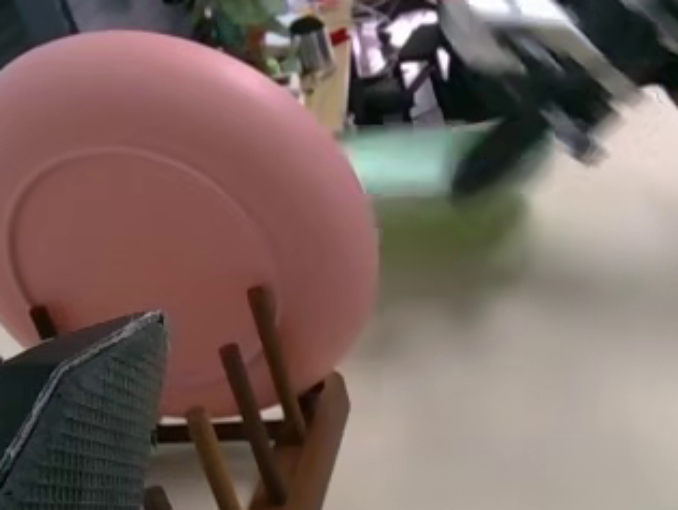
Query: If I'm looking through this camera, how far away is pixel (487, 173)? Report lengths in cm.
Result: Pixel (487, 173) is at a depth of 45.5 centimetres.
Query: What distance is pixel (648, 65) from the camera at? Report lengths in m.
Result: From the viewpoint of this photo, pixel (648, 65) is 0.416 metres away.
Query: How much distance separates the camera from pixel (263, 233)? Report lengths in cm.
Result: From the lens, pixel (263, 233) is about 32.9 centimetres away.
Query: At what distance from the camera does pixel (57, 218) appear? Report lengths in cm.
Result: Along the camera's viewing axis, pixel (57, 218) is 34.2 centimetres out.
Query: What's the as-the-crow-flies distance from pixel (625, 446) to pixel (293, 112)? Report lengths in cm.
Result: In the real scene, pixel (625, 446) and pixel (293, 112) are separated by 19.5 centimetres, point to point.
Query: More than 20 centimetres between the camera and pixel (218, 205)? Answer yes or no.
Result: Yes
